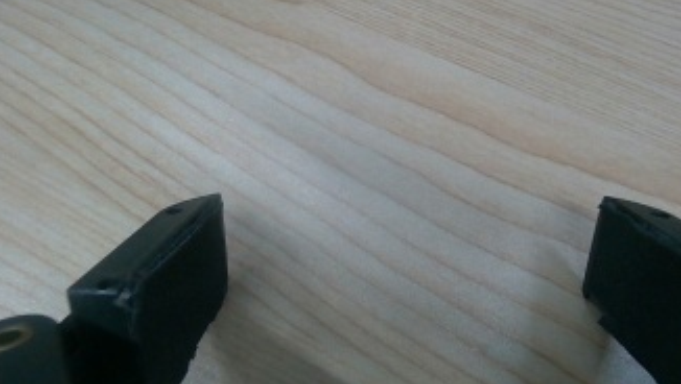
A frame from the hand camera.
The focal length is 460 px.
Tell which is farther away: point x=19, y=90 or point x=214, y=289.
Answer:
point x=19, y=90
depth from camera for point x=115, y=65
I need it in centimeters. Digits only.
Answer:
18
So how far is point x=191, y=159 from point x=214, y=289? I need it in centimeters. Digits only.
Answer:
7
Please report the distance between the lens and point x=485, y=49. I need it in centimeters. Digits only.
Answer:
17
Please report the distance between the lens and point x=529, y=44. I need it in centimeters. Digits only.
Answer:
17
